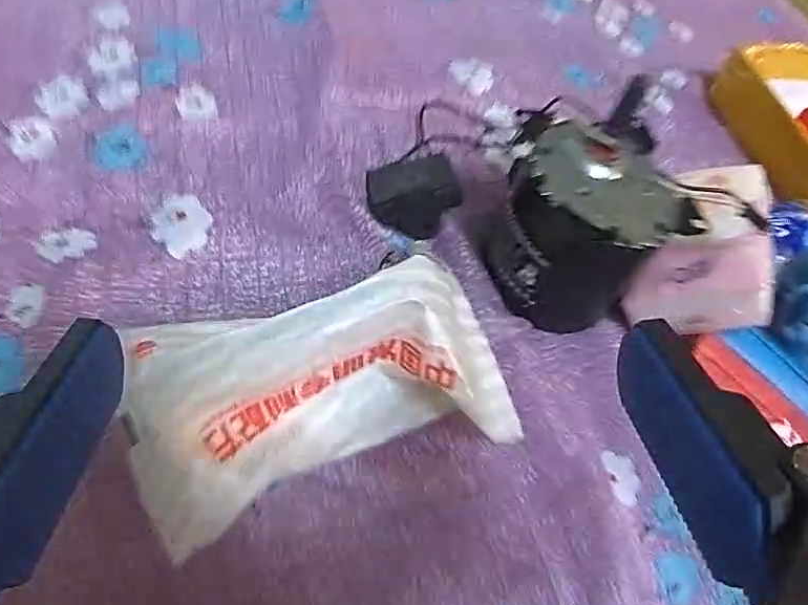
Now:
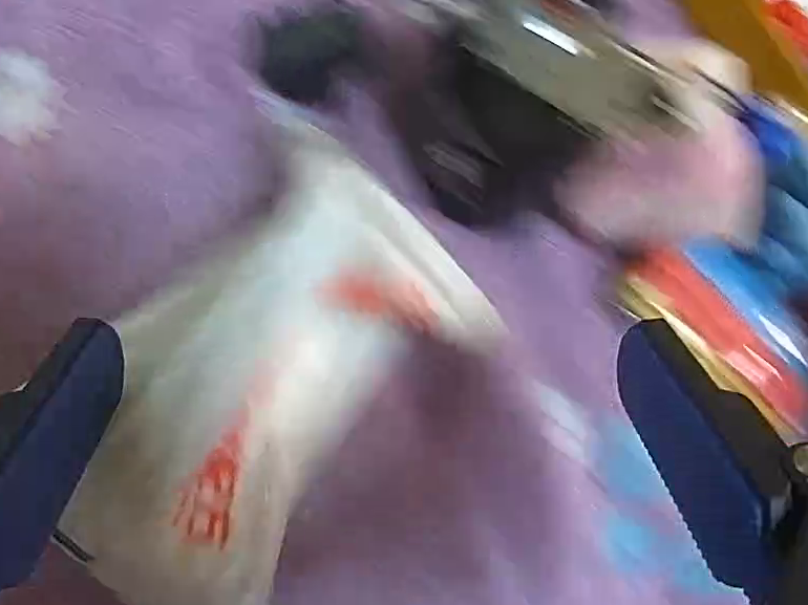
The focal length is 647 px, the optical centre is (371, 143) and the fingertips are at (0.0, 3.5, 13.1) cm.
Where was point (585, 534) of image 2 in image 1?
[635, 564]
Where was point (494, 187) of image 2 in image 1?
[558, 294]
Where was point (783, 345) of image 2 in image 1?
out of view
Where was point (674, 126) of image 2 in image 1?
[706, 237]
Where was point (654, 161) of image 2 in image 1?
[692, 267]
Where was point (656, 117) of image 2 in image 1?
[690, 231]
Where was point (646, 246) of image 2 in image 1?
[690, 337]
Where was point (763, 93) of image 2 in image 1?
[795, 198]
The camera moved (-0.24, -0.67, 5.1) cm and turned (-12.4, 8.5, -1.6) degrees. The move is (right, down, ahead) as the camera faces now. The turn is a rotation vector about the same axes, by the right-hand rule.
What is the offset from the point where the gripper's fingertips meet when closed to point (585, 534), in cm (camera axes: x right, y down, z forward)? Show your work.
Match in image 1: (635, 564)
Lens distortion: too large to triangulate
Depth by eye ~ 13.9 cm
Right of the camera ~ 5.6 cm
Down from the camera ~ 10.2 cm
Offset = (right, down, depth) - fingertips = (5.6, 10.2, 13.9) - (0.0, 3.5, 13.1) = (5.6, 6.7, 0.8) cm
Would the fingertips close on that exact spot? no
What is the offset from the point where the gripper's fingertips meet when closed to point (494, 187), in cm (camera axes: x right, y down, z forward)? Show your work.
Match in image 1: (558, 294)
Lens distortion: too large to triangulate
Depth by eye ~ 16.5 cm
Right of the camera = (x - centre x) * depth / focal length = (494 - 371) * 16.5 / 647 = 3.1 cm
Down from the camera = (y - centre y) * depth / focal length = (187 - 143) * 16.5 / 647 = 1.1 cm
Offset = (right, down, depth) - fingertips = (3.1, 1.1, 16.5) - (0.0, 3.5, 13.1) = (3.1, -2.4, 3.4) cm
Would the fingertips close on that exact spot? no
